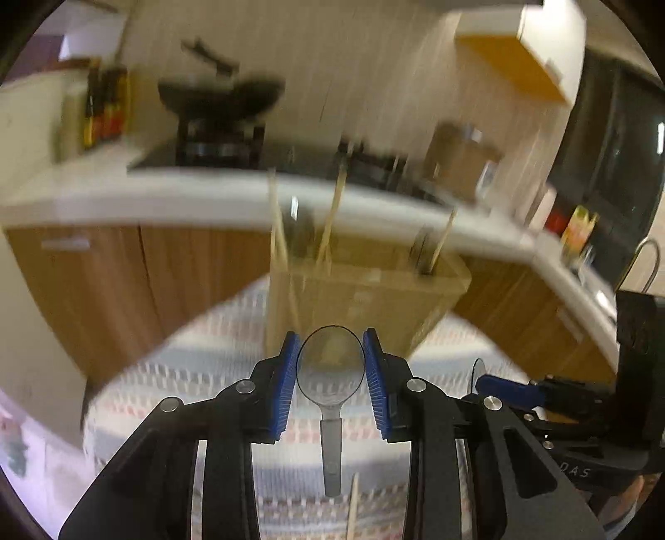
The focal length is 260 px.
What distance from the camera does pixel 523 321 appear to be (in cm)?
71.0

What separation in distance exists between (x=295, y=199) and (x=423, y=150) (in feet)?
2.915

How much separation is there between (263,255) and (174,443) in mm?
385

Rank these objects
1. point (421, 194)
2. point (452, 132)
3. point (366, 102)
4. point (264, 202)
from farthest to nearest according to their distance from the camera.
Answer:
point (366, 102)
point (452, 132)
point (421, 194)
point (264, 202)

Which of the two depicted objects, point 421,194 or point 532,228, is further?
point 532,228

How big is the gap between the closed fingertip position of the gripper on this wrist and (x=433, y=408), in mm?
73

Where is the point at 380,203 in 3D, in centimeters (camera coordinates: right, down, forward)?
(8.8, -13.0, 44.9)

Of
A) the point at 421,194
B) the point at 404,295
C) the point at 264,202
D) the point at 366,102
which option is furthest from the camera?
the point at 366,102

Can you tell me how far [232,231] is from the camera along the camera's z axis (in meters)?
0.374

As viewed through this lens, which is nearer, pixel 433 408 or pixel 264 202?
pixel 433 408

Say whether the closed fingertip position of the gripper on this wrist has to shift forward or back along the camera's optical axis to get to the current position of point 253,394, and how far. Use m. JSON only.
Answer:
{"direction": "back", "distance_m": 0.054}

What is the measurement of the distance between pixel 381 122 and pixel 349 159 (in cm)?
38.8

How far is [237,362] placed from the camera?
0.859ft

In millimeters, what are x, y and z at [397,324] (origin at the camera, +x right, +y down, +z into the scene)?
(65, 49, 246)

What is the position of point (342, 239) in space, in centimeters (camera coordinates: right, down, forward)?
(1.0, -3.6, 25.8)

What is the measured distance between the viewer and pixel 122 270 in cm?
35.0

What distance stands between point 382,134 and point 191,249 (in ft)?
2.787

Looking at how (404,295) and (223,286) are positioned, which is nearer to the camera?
(404,295)

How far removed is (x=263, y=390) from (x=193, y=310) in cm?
45.6

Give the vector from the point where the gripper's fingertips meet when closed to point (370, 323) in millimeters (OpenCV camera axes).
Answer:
(36, 11, 109)

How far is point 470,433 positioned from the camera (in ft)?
0.203

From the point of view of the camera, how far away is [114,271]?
0.343m

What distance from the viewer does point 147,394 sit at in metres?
0.194

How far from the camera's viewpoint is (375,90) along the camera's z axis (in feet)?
2.522

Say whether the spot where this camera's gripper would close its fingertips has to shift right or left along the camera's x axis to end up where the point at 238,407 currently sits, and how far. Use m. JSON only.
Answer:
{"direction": "left", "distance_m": 0.029}

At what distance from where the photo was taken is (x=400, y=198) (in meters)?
0.514

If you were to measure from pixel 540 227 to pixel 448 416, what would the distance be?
4.183 feet
